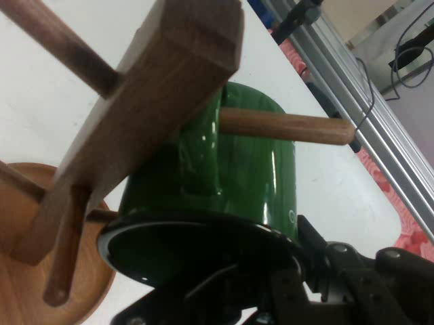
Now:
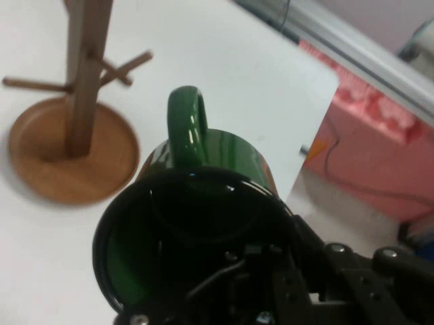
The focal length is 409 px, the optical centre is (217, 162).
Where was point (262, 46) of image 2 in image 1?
[326, 160]
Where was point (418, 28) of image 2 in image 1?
out of view
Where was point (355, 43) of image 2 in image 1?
[424, 184]
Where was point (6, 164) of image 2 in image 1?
out of view
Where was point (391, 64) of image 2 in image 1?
out of view
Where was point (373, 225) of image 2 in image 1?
out of view
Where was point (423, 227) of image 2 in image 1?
out of view
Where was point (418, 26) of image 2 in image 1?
out of view
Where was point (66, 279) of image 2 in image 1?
out of view
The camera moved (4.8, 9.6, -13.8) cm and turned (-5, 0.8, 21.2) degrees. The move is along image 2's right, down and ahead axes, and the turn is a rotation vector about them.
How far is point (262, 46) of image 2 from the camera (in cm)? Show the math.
Match in image 1: (326, 160)
Lens distortion: small
With the camera's turn undone = (326, 160) rotated by (5, -0.8, -21.2) degrees = (306, 87)
Shift in x = 306 - 262 = 44 px
Pixels from centre = 306 - 217 = 89 px
Depth = (focal length * move right - pixels from centre * move ahead) / shift = (409 * 4.8 - 89 * (-13.8)) / 44 = (1963.2 - (-1228.2)) / 44 = 3191.4 / 44 = 72.5 cm
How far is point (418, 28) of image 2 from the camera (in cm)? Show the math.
Match in image 1: out of view, so can't triangulate
Depth by eye ≈ 103.2 cm
